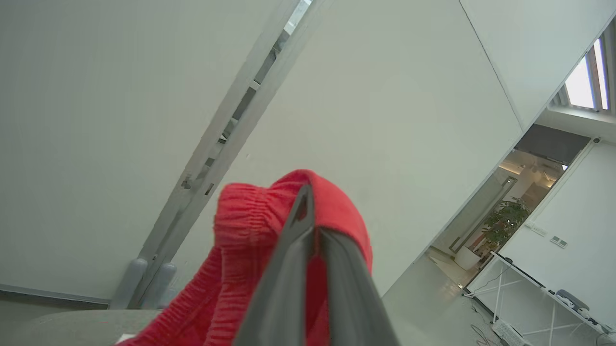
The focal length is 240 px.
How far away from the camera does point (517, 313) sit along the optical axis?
268.6 centimetres

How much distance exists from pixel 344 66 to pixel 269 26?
190 mm

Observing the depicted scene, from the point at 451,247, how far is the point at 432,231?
3.867m

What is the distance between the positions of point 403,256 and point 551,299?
2928 millimetres

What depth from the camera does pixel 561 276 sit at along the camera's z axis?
2.494 m

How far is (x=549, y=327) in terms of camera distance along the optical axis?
7.859ft

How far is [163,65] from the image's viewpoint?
0.432 metres

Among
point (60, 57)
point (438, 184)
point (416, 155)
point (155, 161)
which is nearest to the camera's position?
point (60, 57)

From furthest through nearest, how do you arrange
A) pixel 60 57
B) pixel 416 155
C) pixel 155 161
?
pixel 416 155, pixel 155 161, pixel 60 57

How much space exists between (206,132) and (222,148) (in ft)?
0.170

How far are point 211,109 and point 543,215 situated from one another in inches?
159.31

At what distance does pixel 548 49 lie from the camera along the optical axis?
819 millimetres

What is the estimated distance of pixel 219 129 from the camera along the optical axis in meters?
0.528

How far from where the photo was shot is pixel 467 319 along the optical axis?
2.539m

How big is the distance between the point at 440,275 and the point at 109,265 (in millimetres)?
3867

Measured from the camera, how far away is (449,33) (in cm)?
61.9

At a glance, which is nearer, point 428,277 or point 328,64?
point 328,64

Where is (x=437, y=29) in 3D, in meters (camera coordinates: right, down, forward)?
(0.341, -0.379, 0.603)

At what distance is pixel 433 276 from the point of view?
10.249 ft

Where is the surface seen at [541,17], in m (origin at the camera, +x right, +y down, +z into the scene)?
(0.778, -0.522, 0.730)

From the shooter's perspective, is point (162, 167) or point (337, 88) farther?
point (337, 88)

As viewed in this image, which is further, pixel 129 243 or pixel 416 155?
pixel 416 155

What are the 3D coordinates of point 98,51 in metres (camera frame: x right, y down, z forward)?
(-0.359, -0.211, 0.385)
